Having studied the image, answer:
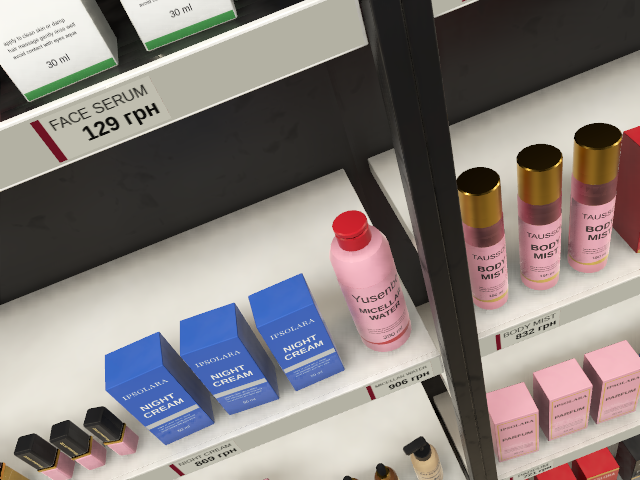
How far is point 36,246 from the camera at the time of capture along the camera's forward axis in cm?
81.9

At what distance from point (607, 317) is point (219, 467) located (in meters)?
0.758

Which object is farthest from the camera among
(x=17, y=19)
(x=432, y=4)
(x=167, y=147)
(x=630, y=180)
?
(x=167, y=147)

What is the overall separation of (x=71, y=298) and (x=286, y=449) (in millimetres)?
460

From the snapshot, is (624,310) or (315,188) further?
(624,310)

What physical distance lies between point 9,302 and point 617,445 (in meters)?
1.227

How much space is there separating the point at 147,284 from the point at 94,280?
0.333 feet

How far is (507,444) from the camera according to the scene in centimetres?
84.8

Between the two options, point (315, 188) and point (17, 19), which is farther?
point (315, 188)

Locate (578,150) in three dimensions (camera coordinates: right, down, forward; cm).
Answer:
(23.8, -8.2, 51.1)

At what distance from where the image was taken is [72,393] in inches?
27.70

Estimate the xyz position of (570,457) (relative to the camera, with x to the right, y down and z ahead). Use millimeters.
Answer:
(398, 345, 882)

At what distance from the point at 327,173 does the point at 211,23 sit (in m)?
0.535

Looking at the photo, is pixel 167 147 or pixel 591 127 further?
pixel 167 147

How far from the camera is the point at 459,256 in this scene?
18.60 inches

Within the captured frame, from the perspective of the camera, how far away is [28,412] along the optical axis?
2.304 feet

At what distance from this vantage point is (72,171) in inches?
29.79

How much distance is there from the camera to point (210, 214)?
861 millimetres

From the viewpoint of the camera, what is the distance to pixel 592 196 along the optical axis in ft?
1.755

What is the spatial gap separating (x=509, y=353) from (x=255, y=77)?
0.833 m

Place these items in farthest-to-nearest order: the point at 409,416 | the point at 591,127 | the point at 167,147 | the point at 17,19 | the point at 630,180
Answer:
the point at 409,416
the point at 167,147
the point at 630,180
the point at 591,127
the point at 17,19

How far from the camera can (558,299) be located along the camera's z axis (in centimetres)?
60.4

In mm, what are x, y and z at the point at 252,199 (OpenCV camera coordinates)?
(-105, -63, 863)
